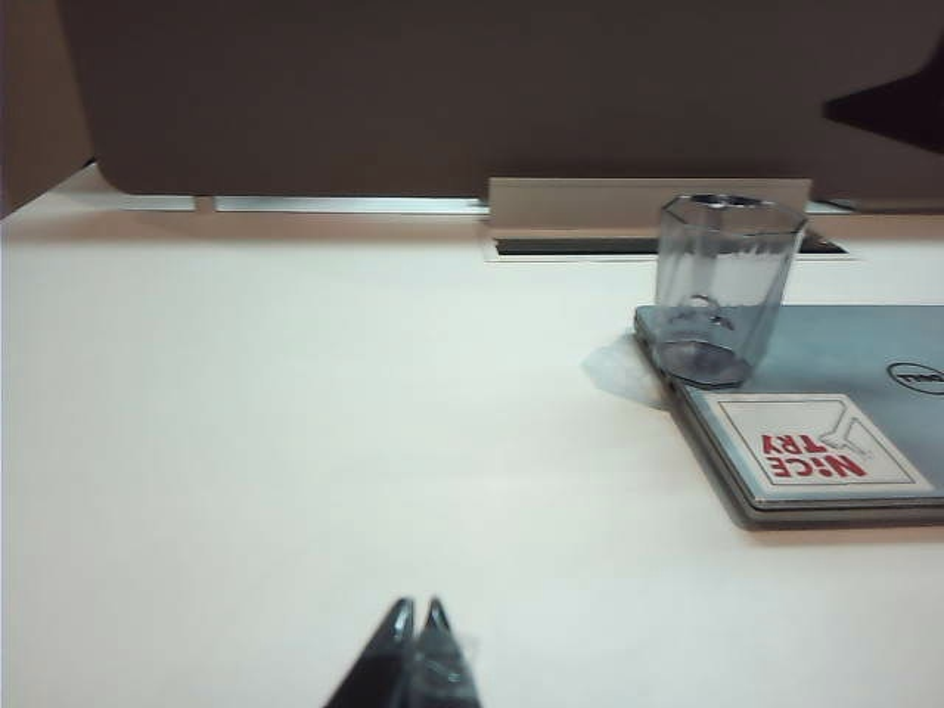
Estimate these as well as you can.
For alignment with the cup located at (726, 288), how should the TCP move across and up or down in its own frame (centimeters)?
Right: 15.2cm and down: 8.1cm.
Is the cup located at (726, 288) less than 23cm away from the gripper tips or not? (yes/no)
No.
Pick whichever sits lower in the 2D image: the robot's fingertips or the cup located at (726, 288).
The robot's fingertips.
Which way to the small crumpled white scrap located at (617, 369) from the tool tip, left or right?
Right.
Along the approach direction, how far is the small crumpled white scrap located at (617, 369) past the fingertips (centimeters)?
Roughly 35.2cm.
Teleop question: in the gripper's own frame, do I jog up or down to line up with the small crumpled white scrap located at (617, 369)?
Down.
